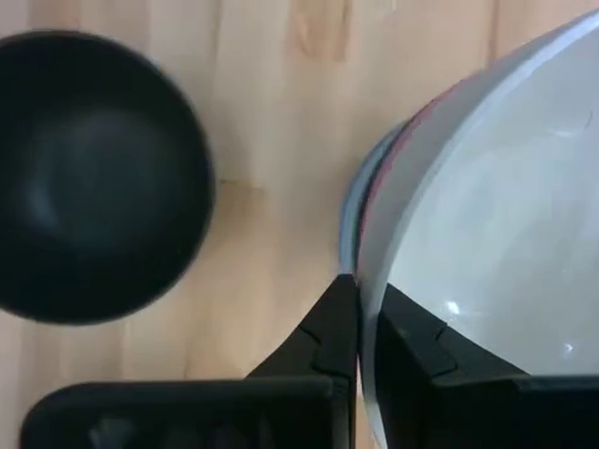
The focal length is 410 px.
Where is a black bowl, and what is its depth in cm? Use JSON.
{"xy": [73, 167], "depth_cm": 25.2}
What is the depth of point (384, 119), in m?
0.28
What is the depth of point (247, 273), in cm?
28.5
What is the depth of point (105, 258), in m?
0.25
